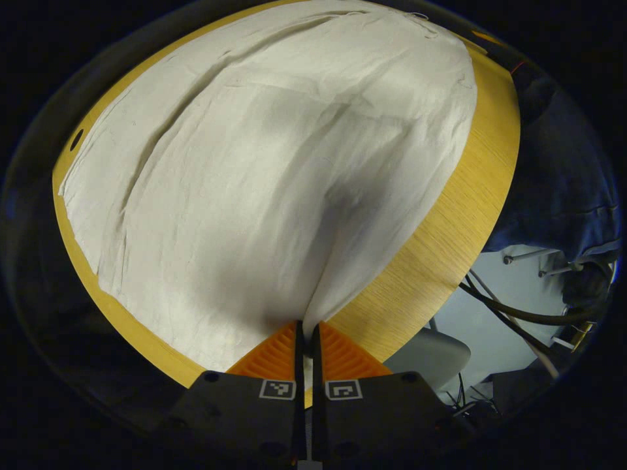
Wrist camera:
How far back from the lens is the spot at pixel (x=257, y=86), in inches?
4.7 inches.
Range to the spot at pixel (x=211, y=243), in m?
0.138 meters.
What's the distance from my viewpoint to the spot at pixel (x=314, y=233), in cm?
13.1 centimeters.
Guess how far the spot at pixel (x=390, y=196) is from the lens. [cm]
12.0 centimeters.
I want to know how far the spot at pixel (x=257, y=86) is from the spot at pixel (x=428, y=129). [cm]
13.2 centimeters.
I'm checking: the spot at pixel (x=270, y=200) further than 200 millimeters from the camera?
No.
